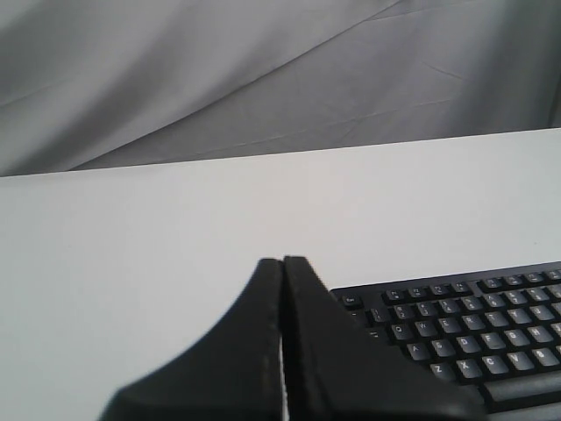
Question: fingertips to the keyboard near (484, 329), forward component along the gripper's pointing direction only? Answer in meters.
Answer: approximately 0.167 meters

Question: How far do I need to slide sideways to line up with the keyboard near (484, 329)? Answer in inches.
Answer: right by 6.0 inches

